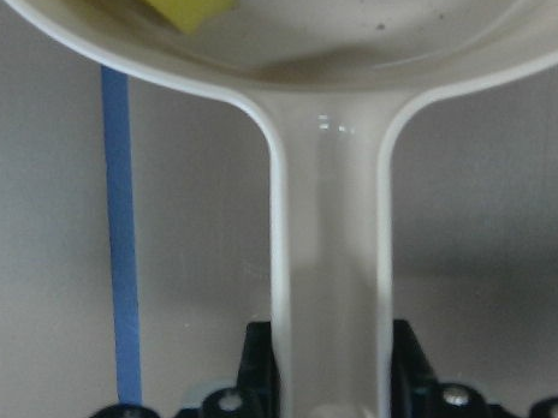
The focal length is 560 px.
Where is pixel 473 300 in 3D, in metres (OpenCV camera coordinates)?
(0.075, 0.035, 0.214)

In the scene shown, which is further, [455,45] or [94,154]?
[94,154]

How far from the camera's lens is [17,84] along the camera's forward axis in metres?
0.212

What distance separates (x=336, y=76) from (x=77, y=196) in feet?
0.353

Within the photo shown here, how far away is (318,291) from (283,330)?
0.013m

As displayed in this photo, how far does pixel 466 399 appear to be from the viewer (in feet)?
0.349

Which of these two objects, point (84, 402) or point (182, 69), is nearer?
point (182, 69)

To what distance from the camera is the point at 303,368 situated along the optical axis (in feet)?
0.464

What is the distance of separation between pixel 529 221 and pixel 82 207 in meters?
0.170

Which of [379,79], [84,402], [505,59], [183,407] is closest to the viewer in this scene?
[183,407]

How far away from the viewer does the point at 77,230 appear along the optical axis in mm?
218

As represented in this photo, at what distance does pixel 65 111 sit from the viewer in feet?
0.699

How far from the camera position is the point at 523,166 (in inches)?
8.16

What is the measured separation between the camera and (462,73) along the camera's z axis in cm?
15.2

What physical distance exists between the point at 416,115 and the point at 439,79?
56mm

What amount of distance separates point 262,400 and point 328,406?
2.8 centimetres

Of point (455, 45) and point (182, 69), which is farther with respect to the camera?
point (455, 45)

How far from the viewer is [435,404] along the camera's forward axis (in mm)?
106

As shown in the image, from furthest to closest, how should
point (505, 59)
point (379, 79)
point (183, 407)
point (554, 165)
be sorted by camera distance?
point (554, 165)
point (379, 79)
point (505, 59)
point (183, 407)

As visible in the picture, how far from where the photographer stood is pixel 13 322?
224mm

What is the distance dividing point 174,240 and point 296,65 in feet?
0.263

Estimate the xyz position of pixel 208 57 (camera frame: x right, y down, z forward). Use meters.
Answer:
(-0.024, -0.052, 0.193)

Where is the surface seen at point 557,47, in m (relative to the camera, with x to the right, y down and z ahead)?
(0.071, -0.041, 0.143)
